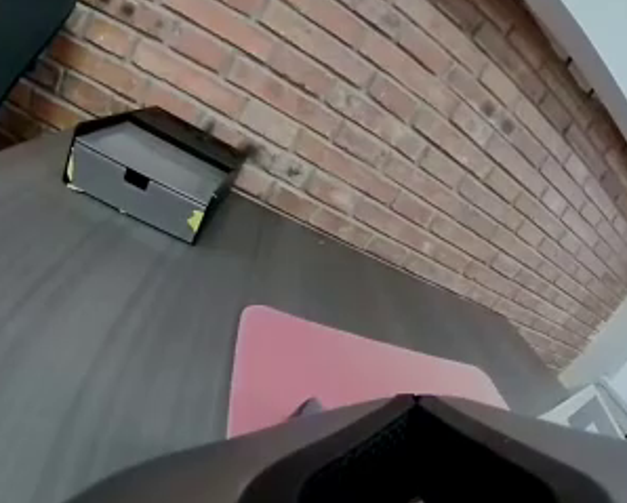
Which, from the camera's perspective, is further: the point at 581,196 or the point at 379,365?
the point at 581,196

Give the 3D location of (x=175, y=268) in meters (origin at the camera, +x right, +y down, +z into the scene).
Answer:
(-0.166, 0.020, 0.389)

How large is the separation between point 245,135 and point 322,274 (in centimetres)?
31.6

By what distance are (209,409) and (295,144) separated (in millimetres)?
516

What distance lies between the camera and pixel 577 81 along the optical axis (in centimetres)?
55.9

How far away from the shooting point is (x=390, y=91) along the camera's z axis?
23.34 inches

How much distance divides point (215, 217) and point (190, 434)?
36.8 cm

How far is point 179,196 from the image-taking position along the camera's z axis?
1.350 feet

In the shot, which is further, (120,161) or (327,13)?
(327,13)

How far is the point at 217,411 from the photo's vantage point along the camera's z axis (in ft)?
0.85

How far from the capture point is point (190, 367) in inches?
11.22

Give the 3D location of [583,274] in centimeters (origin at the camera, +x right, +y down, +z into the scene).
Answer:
(95.3, 9.0, 86.0)

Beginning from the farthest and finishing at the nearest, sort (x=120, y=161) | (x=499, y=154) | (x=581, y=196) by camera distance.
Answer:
1. (x=581, y=196)
2. (x=499, y=154)
3. (x=120, y=161)

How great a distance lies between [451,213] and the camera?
2.379 feet

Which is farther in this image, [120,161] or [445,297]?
[445,297]

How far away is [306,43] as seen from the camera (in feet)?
1.81

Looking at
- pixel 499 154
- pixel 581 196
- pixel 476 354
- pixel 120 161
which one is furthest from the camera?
pixel 581 196

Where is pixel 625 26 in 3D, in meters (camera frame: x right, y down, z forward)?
(0.629, -0.510, 0.373)

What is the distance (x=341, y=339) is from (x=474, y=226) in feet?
1.73

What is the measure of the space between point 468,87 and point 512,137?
0.18 meters

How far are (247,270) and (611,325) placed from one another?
59.60 inches

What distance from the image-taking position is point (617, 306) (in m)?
0.97

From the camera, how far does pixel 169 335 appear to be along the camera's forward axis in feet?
0.99
